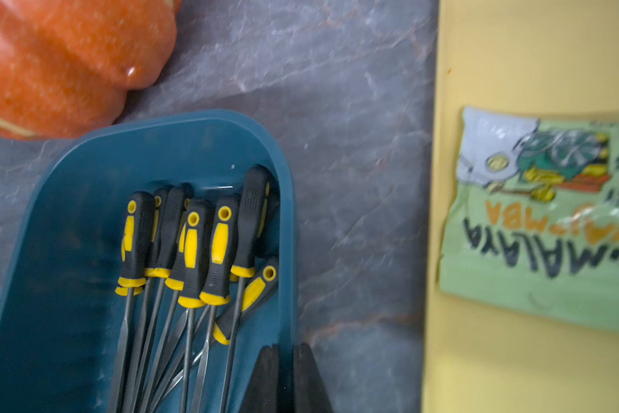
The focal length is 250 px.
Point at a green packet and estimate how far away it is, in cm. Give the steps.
Location: (546, 246)
Opposite edges: (543, 315), (556, 120)
Span in the image = √((556 − 543)² + (315 − 120)²) = 195 px
True span ≈ 9.2 cm
Distance from the camera = focal length × true span ÷ span in the image = 250 × 9.2 ÷ 195 = 11.8 cm
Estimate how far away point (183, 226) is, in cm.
15.9
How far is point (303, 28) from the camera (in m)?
0.209
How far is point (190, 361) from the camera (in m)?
0.151
